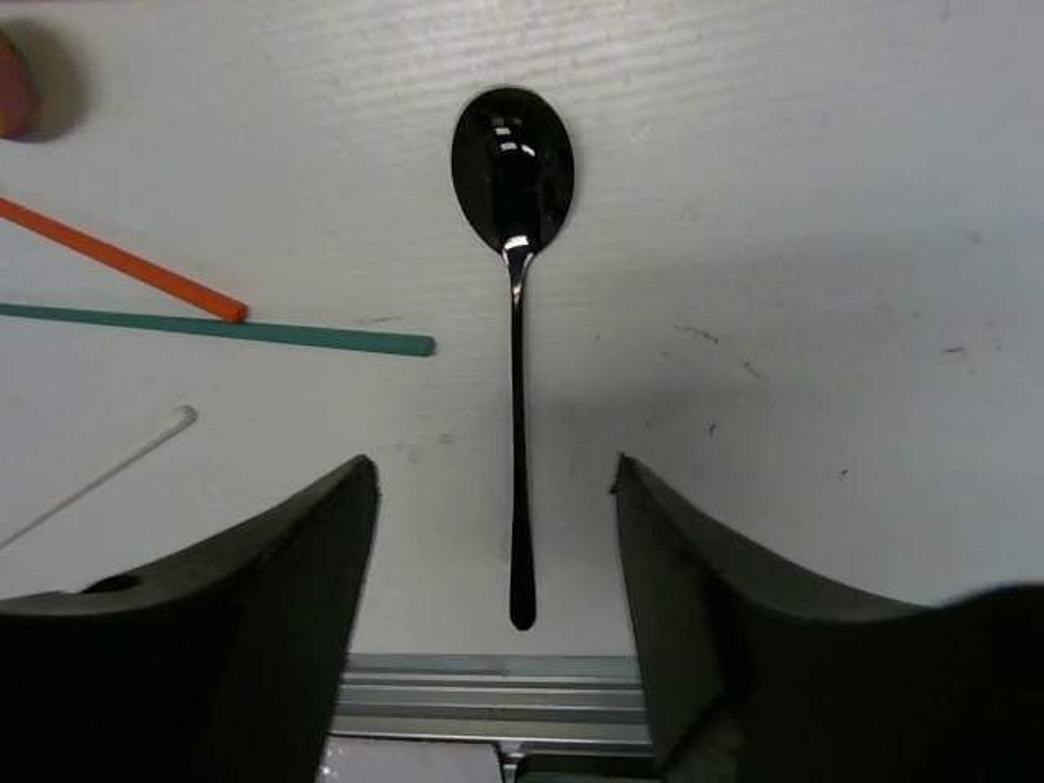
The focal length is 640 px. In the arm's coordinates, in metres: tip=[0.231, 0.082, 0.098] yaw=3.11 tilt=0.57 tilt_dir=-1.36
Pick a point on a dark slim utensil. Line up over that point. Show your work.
Dark slim utensil: at (513, 150)
Spot straight below the gripper: (542, 365)
Error right in the picture: about -0.008 m
Error up in the picture: about 0.073 m
Picture right, in the arm's axes = (cos(yaw), sin(yaw)) = (cos(3.11), sin(3.11)) = (-1.000, 0.032)
Picture up, in the arm's axes = (-sin(yaw), cos(yaw)) = (-0.032, -1.000)
Move = error right * picture right + error up * picture up = -0.008 * (-1.000, 0.032) + 0.073 * (-0.032, -1.000) = (0.006, -0.073) m
New position = tip + move = (0.231, 0.082) + (0.006, -0.073) = (0.237, 0.009) m
Length of the move = sqrt(0.006^2 + (-0.073)^2) = 0.073 m
Lined up before the move (within 0.02 m)? 0.073 >= 0.02, so no
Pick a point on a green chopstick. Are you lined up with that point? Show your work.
Green chopstick: at (266, 333)
Spot straight below the gripper: (542, 365)
Error right in the picture: about -0.106 m
Error up in the picture: about 0.009 m
Picture right, in the arm's axes = (cos(yaw), sin(yaw)) = (cos(3.11), sin(3.11)) = (-1.000, 0.032)
Picture up, in the arm's axes = (-sin(yaw), cos(yaw)) = (-0.032, -1.000)
Move = error right * picture right + error up * picture up = -0.106 * (-1.000, 0.032) + 0.009 * (-0.032, -1.000) = (0.106, -0.012) m
New position = tip + move = (0.231, 0.082) + (0.106, -0.012) = (0.337, 0.070) m
Length of the move = sqrt(0.106^2 + (-0.012)^2) = 0.107 m
Lined up (within 0.02 m)? 0.107 >= 0.02, so no
